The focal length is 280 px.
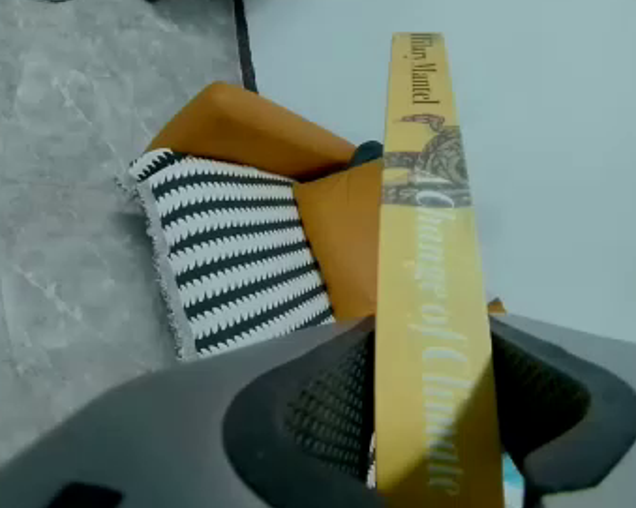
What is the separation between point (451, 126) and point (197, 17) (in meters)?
1.802

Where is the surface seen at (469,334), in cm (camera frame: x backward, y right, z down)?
(-7.9, 4.4, 2.7)

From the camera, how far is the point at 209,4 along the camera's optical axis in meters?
1.317

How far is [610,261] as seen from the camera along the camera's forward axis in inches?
22.54

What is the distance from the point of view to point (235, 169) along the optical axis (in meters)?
0.754

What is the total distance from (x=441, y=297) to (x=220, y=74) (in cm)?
162.3

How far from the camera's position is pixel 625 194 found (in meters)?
0.507

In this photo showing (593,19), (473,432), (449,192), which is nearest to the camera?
(473,432)

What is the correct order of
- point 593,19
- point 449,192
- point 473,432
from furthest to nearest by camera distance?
point 593,19 → point 449,192 → point 473,432

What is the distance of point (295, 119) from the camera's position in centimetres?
73.8

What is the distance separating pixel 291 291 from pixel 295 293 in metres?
0.013

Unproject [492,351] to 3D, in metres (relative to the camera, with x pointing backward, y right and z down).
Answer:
(-0.079, 0.052, 0.034)

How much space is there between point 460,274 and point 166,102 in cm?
131.8

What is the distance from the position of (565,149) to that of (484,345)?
3.062ft

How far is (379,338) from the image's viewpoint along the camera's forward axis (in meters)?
0.090

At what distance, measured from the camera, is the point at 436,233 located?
0.091 metres

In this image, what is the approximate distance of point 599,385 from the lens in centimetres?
3.8

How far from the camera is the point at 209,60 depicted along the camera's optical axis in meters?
1.274

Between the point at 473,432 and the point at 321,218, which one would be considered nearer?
the point at 473,432

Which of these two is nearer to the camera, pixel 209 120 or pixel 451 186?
pixel 451 186

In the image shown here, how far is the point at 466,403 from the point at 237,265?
63.4 cm

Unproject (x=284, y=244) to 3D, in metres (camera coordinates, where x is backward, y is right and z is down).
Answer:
(-0.797, -0.090, -0.024)

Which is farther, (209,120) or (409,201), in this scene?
(209,120)
